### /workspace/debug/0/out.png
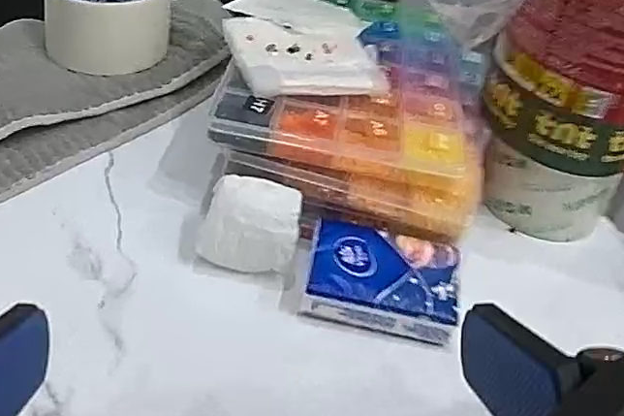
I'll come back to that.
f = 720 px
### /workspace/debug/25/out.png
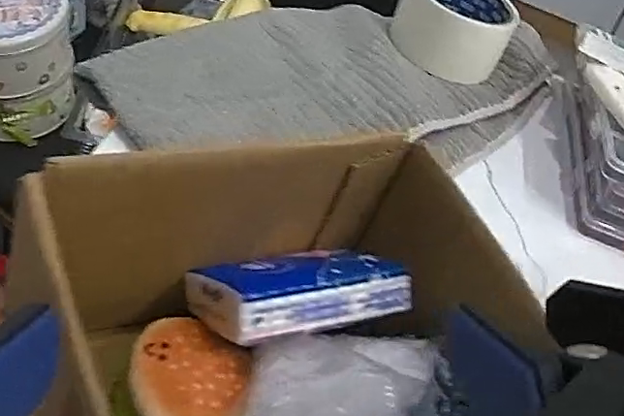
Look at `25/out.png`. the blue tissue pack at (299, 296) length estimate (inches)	3.3
